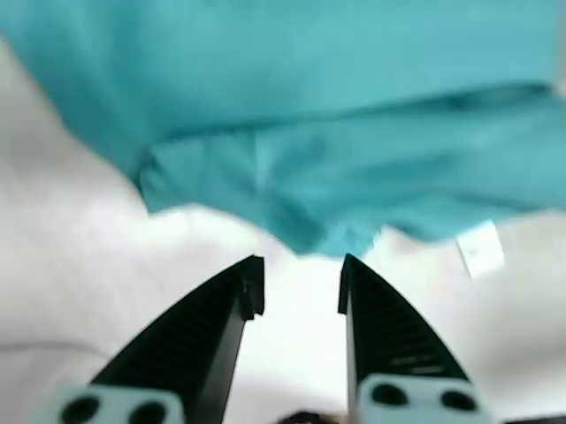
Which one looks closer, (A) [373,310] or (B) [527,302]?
(A) [373,310]

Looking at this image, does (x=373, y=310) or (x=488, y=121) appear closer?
(x=373, y=310)

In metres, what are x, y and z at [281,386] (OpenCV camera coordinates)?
(0.000, 0.096, 0.220)

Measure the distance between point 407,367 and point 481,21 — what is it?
0.318ft

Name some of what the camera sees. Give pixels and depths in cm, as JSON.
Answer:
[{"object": "white tag", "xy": [481, 249], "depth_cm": 16.9}]

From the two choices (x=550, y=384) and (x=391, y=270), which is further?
(x=550, y=384)

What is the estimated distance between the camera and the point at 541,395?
24.2 cm

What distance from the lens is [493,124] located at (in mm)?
133

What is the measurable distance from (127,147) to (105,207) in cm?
2.7

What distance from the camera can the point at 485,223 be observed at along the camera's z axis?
0.526 ft

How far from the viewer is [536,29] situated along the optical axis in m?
0.116

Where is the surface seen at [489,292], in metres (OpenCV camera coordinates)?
(0.095, 0.037, 0.185)

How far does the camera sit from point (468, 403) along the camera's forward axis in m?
0.072

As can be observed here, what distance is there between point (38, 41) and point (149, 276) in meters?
0.094

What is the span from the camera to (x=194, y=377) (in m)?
0.082

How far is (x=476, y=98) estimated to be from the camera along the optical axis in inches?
5.10

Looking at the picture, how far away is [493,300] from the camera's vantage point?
188 millimetres

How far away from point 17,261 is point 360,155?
0.138 meters
